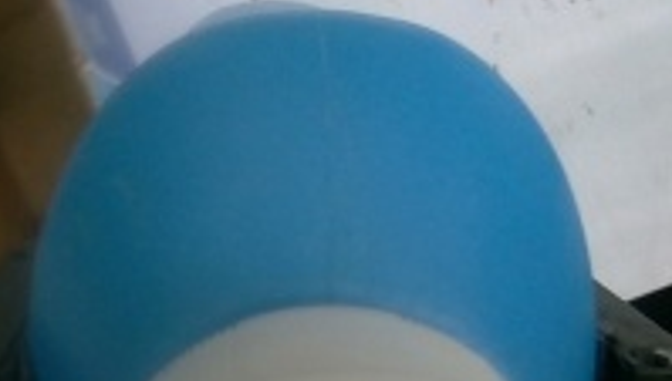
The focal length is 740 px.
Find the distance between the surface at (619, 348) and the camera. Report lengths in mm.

87

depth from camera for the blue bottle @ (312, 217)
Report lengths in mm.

71

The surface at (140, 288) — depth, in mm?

70

